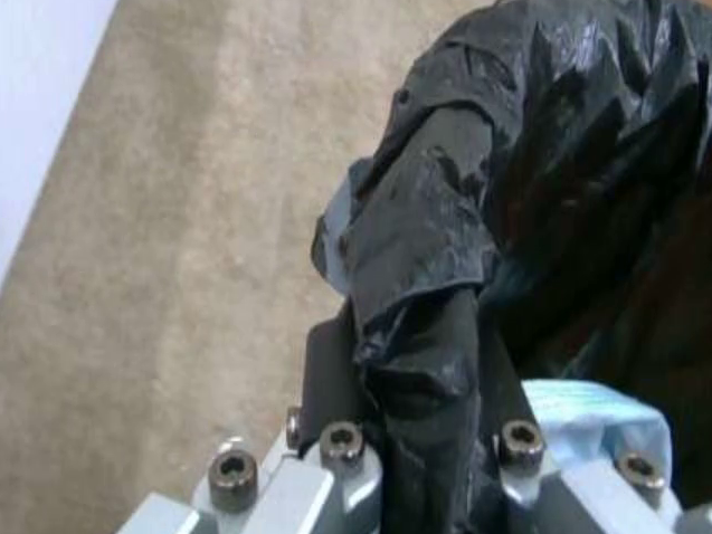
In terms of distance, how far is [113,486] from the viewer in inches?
16.40

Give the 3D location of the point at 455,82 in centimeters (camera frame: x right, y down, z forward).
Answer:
(2.3, -3.2, 12.9)

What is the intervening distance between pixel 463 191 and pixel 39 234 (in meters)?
0.51

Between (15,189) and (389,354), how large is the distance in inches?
18.26

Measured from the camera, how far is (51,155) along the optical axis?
0.54 meters

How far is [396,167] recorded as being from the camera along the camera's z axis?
119 millimetres

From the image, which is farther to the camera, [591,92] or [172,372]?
[172,372]

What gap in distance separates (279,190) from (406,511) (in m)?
0.57

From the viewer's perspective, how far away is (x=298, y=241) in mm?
612

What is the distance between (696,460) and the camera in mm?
207

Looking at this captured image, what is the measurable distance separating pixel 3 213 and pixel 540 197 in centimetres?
44.1

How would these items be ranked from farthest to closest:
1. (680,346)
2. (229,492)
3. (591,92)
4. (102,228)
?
(102,228), (680,346), (591,92), (229,492)

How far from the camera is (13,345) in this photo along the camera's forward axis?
1.468 feet

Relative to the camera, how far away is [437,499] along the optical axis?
3.58 inches

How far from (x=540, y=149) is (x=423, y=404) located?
7.5 centimetres

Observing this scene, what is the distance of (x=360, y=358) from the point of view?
101mm

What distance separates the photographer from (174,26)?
0.73 meters

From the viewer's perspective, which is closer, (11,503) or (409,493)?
(409,493)

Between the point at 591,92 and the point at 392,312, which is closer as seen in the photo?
the point at 392,312

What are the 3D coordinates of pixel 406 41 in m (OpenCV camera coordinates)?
(0.083, -0.276, 0.913)

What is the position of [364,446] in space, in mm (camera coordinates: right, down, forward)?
(2, 24, 98)

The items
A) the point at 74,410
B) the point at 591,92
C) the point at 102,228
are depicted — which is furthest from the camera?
the point at 102,228

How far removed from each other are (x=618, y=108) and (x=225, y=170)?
0.53 metres
